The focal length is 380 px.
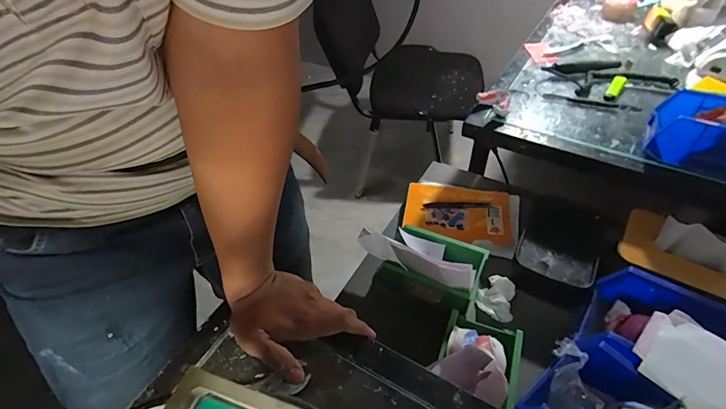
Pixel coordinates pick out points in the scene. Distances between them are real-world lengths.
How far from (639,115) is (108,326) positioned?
881mm

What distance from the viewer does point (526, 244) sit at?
64.5 cm

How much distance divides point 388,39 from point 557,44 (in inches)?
32.80

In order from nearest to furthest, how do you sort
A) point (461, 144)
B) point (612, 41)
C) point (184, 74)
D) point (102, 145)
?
point (184, 74)
point (102, 145)
point (612, 41)
point (461, 144)

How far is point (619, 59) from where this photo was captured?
2.661 ft

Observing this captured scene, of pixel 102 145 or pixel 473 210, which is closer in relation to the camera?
pixel 102 145

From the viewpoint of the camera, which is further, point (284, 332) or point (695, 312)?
point (695, 312)

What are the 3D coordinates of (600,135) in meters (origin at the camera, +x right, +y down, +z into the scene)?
(0.412, -0.119, 0.664)

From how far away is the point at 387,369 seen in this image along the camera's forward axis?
0.41 meters

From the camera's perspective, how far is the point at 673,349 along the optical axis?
46.1 centimetres

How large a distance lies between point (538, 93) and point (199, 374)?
0.76 metres

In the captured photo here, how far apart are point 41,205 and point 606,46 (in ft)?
3.45

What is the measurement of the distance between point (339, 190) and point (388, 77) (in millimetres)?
495

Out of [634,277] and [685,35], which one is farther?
[685,35]

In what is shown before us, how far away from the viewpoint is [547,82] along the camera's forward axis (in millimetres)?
784

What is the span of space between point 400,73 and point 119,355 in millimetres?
1203

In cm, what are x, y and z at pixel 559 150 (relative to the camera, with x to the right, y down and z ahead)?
(33.4, -9.2, 65.1)

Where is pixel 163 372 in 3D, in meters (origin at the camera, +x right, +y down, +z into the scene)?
(-0.217, 0.182, 0.416)

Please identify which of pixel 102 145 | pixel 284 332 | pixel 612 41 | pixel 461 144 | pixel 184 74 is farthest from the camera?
pixel 461 144

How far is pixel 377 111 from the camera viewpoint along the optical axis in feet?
4.44

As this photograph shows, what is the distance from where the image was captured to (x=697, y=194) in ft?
1.93

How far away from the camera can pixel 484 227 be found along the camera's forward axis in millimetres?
739

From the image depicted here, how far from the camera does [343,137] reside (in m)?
1.55
